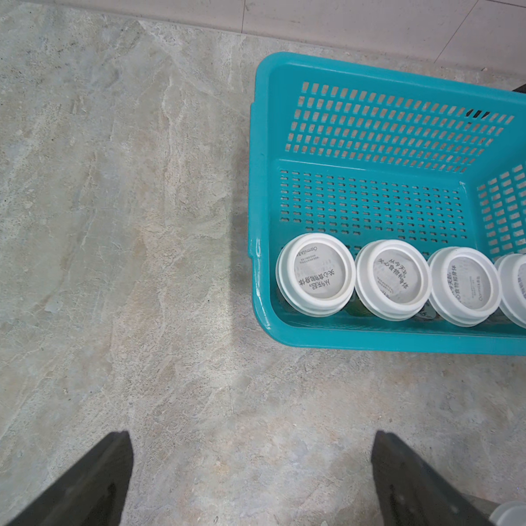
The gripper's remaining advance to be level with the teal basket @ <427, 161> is 0.334 meters.
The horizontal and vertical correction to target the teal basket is 0.222 meters right and 0.039 meters up.
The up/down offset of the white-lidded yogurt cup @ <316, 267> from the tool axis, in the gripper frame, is 0.027 meters down.
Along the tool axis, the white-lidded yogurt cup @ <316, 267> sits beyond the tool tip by 0.177 meters.
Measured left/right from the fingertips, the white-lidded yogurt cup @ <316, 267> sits 0.056 meters right.
